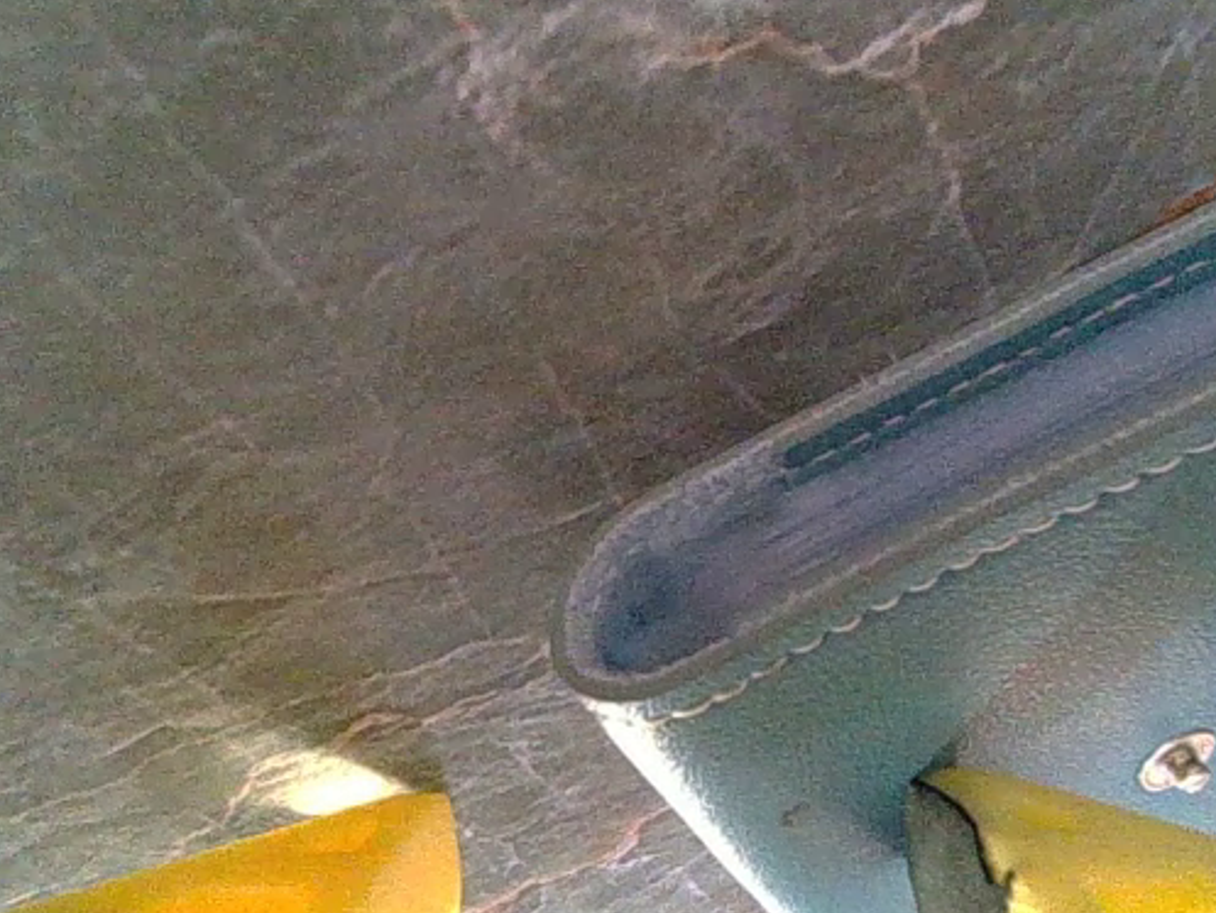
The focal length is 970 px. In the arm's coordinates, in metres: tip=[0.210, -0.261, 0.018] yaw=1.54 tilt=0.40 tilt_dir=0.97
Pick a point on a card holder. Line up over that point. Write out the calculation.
Card holder: at (1094, 532)
Going straight down, the gripper lands at: (685, 811)
Offset right in the image ≈ 0.028 m
Offset up in the image ≈ 0.036 m
Image right, in the arm's axes = (cos(yaw), sin(yaw)) = (cos(1.54), sin(1.54)) = (0.031, 1.000)
Image up, in the arm's axes = (-sin(yaw), cos(yaw)) = (-1.000, 0.031)
Move = offset right × image right + offset up × image up = 0.028 × (0.031, 1.000) + 0.036 × (-1.000, 0.031) = (-0.035, 0.029) m
Target = tip + move = (0.210, -0.261) + (-0.035, 0.029) = (0.175, -0.232) m
Distance to move = √((-0.035)² + 0.029²) = 0.045 m
Lined up already (within 0.02 m)? 0.045 ≥ 0.02, so no
